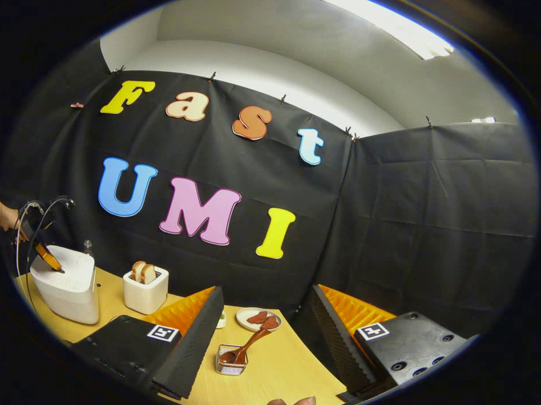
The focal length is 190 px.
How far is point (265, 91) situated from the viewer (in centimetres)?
120.6

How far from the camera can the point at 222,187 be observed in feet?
2.948

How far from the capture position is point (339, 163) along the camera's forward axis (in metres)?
1.243

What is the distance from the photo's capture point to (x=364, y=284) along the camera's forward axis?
30.26 inches

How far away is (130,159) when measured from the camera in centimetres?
70.5

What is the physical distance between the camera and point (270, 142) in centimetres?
104.7

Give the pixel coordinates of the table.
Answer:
(284,367)

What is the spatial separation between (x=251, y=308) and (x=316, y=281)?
47.3cm

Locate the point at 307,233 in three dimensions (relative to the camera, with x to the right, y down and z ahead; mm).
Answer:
(216, 204, 1049)

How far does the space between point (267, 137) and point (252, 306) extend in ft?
3.690

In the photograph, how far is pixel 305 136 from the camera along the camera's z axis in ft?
3.780

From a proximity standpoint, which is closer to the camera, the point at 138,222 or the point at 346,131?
the point at 138,222

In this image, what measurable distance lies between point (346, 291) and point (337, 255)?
0.849 feet

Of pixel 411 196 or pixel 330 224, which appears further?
pixel 330 224

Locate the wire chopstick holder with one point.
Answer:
(230, 361)

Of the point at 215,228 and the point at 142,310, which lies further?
the point at 215,228

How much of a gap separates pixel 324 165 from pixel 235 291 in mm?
1037

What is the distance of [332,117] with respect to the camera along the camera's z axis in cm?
154.8

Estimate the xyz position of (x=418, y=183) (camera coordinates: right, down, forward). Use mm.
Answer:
(805, -122, 755)
